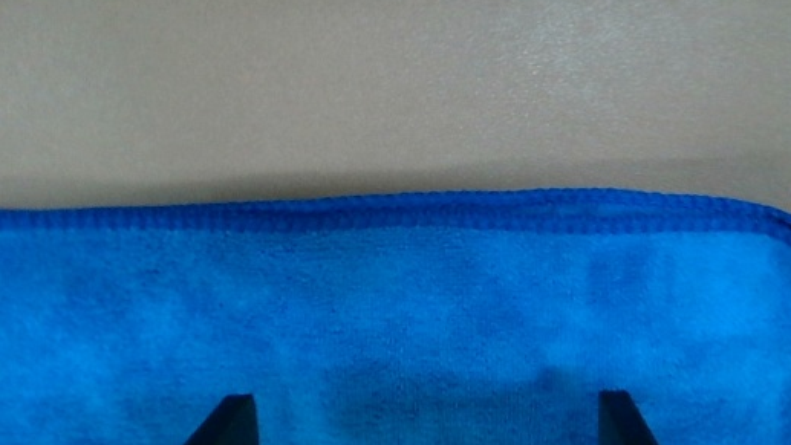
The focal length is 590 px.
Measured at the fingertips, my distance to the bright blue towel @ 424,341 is 17 millimeters.
